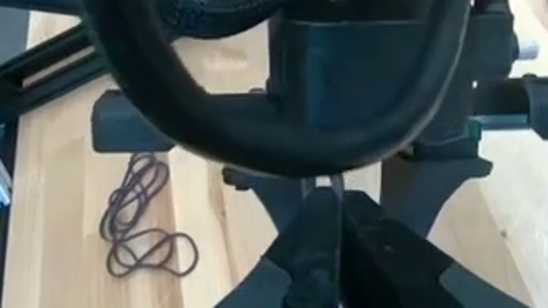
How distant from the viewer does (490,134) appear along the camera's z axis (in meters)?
0.377

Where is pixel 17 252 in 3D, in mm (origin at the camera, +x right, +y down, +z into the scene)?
(-240, 92, 520)

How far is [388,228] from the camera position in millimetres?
87

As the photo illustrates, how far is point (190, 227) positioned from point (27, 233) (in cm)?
18.4

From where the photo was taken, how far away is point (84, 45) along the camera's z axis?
59.8cm

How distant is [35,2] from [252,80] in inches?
8.21

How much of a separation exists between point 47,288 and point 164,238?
12.0 cm

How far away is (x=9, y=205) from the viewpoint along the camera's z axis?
1.820 feet

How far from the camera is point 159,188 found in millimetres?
481

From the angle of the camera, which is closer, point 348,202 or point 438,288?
point 438,288

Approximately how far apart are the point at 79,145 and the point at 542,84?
0.467m

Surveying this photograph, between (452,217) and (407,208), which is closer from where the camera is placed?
(407,208)

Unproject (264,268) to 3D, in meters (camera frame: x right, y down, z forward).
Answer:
(-0.001, 0.015, 0.073)

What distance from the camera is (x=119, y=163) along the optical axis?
0.515 metres

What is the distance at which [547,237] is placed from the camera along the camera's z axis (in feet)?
1.094

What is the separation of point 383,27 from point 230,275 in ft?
1.035

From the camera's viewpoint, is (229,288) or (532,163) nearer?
(532,163)

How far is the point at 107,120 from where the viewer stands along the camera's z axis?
7.08 inches

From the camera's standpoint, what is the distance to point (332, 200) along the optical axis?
0.100 meters

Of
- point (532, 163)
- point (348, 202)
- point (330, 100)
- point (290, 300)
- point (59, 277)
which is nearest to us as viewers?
point (290, 300)

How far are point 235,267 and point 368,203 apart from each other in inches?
12.99

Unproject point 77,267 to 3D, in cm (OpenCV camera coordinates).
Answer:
(-17.1, 9.8, 48.1)

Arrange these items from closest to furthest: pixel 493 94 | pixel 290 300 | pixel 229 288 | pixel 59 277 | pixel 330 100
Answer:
pixel 290 300, pixel 330 100, pixel 493 94, pixel 229 288, pixel 59 277
